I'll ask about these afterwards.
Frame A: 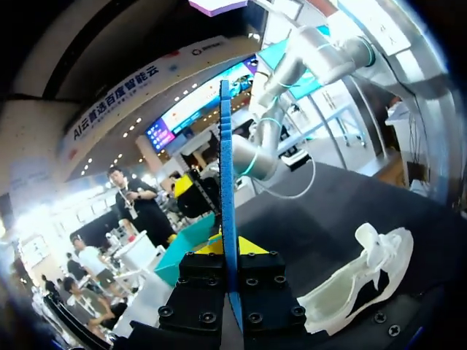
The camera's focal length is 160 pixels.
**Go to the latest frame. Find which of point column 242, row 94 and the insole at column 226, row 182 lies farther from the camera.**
Point column 242, row 94.

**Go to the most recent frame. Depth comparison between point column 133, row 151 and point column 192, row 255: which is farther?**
Point column 133, row 151.

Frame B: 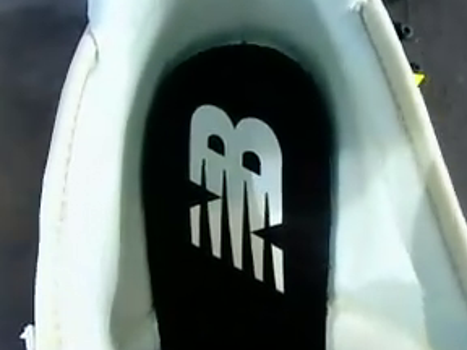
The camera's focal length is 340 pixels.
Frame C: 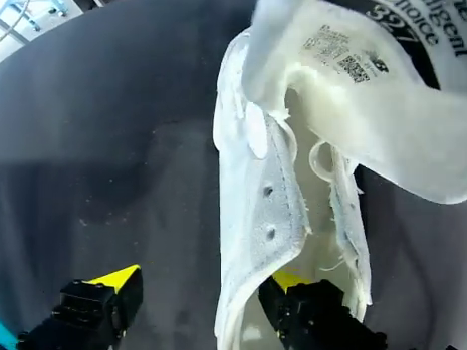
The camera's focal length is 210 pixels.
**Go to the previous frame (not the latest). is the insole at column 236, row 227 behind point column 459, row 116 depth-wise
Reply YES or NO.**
NO.

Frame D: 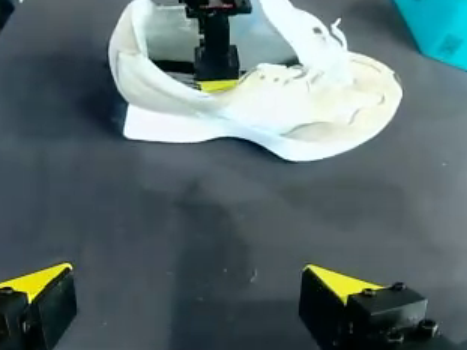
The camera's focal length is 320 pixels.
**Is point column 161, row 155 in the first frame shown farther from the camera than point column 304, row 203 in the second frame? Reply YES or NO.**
YES.

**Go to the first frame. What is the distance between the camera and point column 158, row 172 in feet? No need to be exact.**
22 feet.

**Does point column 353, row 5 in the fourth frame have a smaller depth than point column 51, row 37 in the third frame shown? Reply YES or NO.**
NO.

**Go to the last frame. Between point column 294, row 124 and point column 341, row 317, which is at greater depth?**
Point column 294, row 124.

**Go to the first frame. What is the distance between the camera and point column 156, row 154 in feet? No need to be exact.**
22 feet.

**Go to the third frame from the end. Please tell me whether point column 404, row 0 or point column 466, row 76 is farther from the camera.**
Point column 466, row 76.

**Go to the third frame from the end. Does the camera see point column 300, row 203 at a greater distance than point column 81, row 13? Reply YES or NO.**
NO.

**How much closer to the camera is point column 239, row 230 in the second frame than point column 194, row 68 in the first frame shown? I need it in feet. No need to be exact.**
15 feet.

